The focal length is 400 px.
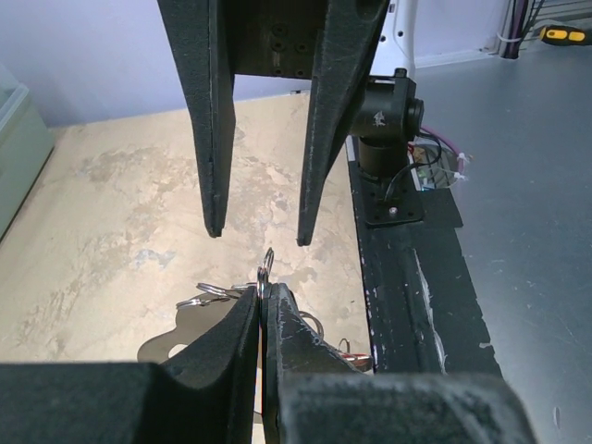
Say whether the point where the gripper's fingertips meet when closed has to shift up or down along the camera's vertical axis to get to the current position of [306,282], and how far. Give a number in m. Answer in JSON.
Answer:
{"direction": "down", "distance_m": 0.044}

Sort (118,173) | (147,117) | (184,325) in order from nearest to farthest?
(184,325), (118,173), (147,117)

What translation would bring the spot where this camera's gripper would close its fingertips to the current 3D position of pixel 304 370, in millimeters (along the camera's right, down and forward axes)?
(12, 2, -73)

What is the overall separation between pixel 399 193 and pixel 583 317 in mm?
232

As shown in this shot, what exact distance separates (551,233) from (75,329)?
1.838ft

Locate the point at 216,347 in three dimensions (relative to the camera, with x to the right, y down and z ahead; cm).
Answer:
(-1.7, 2.7, 8.6)

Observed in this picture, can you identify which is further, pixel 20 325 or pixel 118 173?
pixel 118 173

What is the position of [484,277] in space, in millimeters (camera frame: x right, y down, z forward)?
(201, 59, 425)

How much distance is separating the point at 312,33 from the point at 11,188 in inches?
24.84

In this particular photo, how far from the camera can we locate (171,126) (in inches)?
28.23

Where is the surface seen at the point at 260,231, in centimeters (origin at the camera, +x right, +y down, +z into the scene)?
(-4.7, 1.3, 52.0)

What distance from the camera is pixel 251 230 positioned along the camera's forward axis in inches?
20.62

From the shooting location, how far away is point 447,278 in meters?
0.429

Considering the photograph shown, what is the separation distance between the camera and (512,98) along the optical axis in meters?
0.615

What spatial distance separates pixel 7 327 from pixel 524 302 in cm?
59.1

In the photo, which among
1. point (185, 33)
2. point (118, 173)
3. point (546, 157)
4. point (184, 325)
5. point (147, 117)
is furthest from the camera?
point (147, 117)

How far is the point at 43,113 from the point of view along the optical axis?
814 mm

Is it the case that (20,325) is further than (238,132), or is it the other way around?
(238,132)

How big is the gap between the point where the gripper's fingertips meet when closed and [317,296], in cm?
30.5

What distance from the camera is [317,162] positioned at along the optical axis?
129 millimetres

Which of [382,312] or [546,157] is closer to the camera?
[382,312]

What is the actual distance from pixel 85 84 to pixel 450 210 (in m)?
0.709

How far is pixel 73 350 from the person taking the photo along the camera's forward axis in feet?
1.456

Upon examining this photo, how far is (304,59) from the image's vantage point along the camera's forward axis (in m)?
0.168

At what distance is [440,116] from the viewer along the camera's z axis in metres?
0.612

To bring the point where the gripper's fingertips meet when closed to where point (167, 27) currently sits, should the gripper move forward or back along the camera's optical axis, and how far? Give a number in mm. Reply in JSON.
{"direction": "back", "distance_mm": 31}
